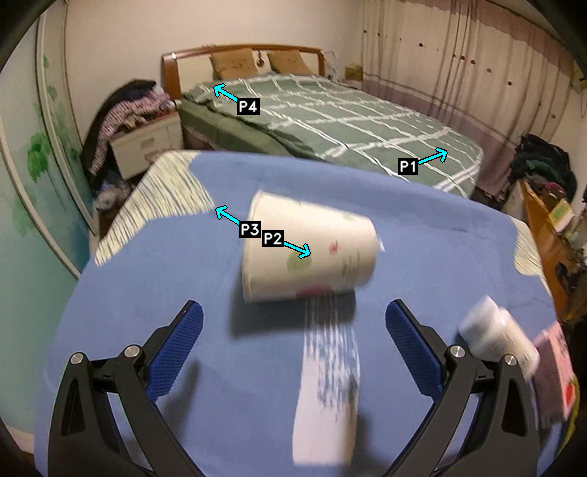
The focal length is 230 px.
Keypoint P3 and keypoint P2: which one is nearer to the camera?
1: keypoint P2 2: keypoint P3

1

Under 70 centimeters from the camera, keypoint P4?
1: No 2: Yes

1

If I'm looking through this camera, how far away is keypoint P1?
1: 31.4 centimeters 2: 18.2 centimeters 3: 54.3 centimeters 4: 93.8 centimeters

4

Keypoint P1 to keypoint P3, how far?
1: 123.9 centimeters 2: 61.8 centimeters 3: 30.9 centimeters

1

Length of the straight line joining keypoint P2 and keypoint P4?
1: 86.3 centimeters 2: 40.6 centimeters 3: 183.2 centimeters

3

